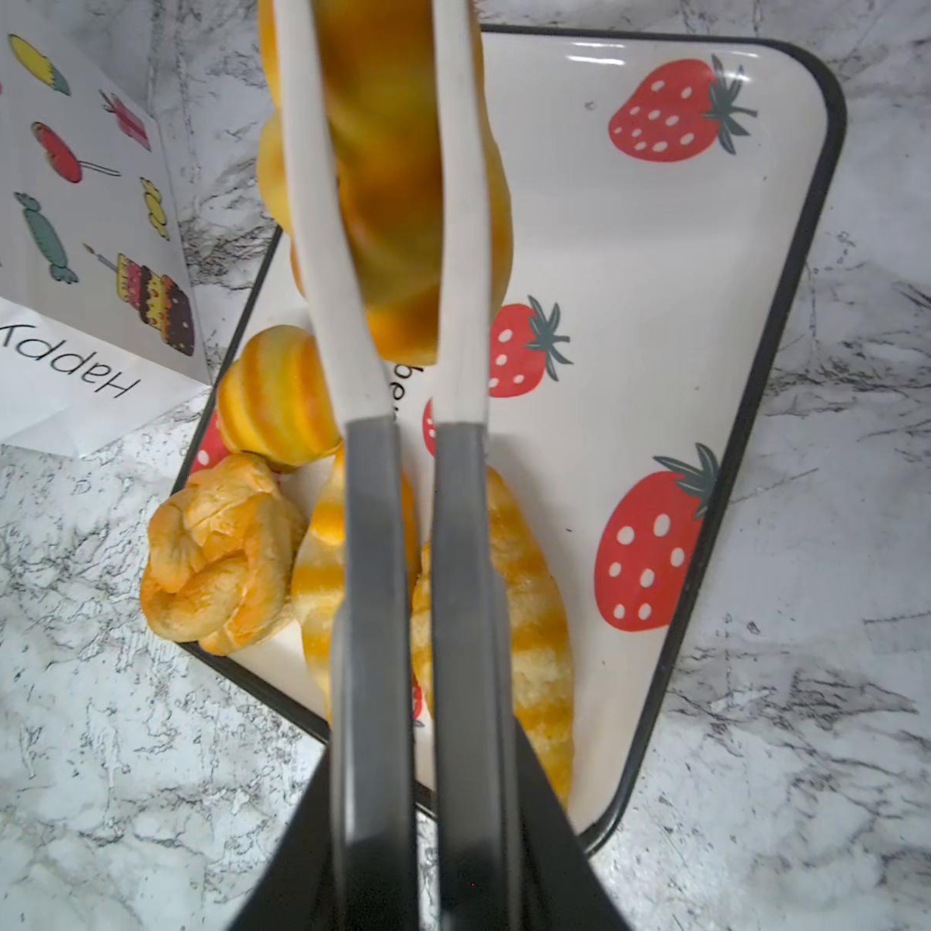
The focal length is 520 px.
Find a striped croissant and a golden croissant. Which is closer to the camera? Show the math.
Striped croissant: at (538, 612), depth ≈ 20.0 cm
Golden croissant: at (227, 528), depth ≈ 25.2 cm
Compare the depths: 20.0 < 25.2
Closer to the camera: striped croissant
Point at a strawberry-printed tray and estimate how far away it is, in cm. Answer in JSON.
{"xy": [667, 140], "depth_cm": 25.6}
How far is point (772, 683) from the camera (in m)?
0.206
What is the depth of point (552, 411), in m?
0.252
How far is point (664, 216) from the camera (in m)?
0.251
